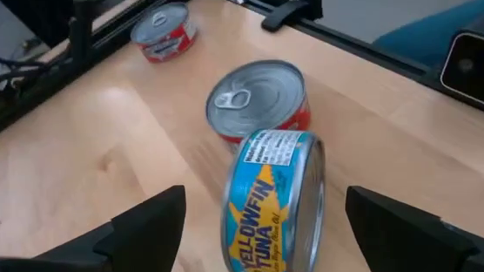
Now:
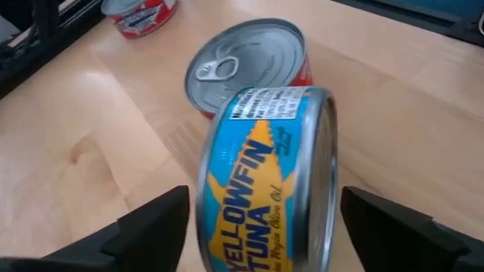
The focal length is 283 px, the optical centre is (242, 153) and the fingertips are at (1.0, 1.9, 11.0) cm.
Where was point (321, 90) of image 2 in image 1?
[311, 137]
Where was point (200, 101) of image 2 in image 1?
[218, 126]
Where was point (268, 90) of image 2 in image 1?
[272, 136]
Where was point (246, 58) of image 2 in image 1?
[257, 92]
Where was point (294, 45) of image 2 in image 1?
[296, 84]
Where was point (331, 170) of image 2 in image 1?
[318, 197]
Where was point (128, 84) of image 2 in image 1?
[152, 102]
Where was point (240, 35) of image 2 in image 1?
[252, 72]
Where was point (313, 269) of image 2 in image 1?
[302, 266]
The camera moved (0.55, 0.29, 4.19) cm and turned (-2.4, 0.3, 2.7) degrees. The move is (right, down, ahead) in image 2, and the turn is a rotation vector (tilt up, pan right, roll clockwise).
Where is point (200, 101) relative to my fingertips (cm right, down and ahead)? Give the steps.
In image 1: (218, 126)
Lens distortion: small
With the camera's turn undone = (218, 126) rotated by (2.4, -0.3, -2.7) degrees = (215, 115)
Shift in x = 215 − 200 = 15 px
Pixels from centre = 215 − 242 = -27 px
Depth = (focal length × move right − pixels from centre × move ahead) ÷ shift = (283 × 0.55 − (-27) × 4.19) ÷ 15 = (155.65 − (-113.13)) ÷ 15 = 268.78 ÷ 15 = 17.9 cm
Right of the camera = (x − centre x) × depth ÷ focal length = (200 − 242) × 17.9 ÷ 283 = -2.7 cm
Down from the camera = (y − centre y) × depth ÷ focal length = (101 − 153) × 17.9 ÷ 283 = -3.3 cm
From the fingertips = (right, down, depth) − fingertips = (-2.7, -3.3, 17.9) − (1.0, 1.9, 11.0) = (-3.7, -5.2, 6.9) cm
Would the fingertips close on that exact spot? no
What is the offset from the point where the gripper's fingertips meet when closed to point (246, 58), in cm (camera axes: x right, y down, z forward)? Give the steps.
In image 1: (257, 92)
Lens distortion: small
With the camera's turn undone = (257, 92) rotated by (2.4, -0.3, -2.7) degrees = (252, 79)
Shift in y = 79 − 58 = 21 px
Pixels from centre = 79 − 153 = -74 px
Depth = (focal length × move down − pixels from centre × move ahead) ÷ shift = (283 × 0.29 − (-74) × 4.19) ÷ 21 = (82.07 − (-310.06)) ÷ 21 = 392.13 ÷ 21 = 18.7 cm
Right of the camera = (x − centre x) × depth ÷ focal length = (246 − 242) × 18.7 ÷ 283 = 0.3 cm
Down from the camera = (y − centre y) × depth ÷ focal length = (58 − 153) × 18.7 ÷ 283 = -6.3 cm
From the fingertips = (right, down, depth) − fingertips = (0.3, -6.3, 18.7) − (1.0, 1.9, 11.0) = (-0.7, -8.2, 7.7) cm
Would the fingertips close on that exact spot? no
